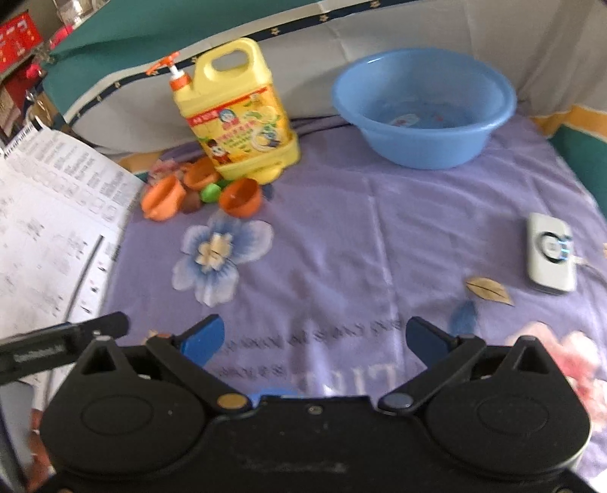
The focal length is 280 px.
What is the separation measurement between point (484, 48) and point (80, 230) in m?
0.88

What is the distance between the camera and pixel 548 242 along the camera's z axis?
23.1cm

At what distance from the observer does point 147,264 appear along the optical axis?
1.394 feet

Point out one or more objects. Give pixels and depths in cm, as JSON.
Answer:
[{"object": "wide blue plastic wash basin", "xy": [423, 106], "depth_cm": 43.6}]

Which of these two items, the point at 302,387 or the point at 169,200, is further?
the point at 169,200

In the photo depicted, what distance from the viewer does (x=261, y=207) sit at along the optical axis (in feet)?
1.35

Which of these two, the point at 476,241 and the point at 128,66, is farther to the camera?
the point at 128,66

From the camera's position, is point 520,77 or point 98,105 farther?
point 98,105

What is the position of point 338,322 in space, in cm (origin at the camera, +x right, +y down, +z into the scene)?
(2.5, 7.2, 27.8)

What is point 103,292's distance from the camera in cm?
44.6

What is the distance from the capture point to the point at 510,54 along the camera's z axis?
1.052ft

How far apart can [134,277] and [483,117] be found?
2.097 ft

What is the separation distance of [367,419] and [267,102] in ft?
1.32

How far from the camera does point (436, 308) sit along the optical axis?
0.26 metres

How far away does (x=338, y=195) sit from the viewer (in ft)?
1.25

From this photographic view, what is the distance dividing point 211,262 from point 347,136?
0.30 meters

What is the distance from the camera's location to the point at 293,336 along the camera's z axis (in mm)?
282

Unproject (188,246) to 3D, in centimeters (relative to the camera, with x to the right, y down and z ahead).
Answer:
(-19.8, -0.6, 41.4)
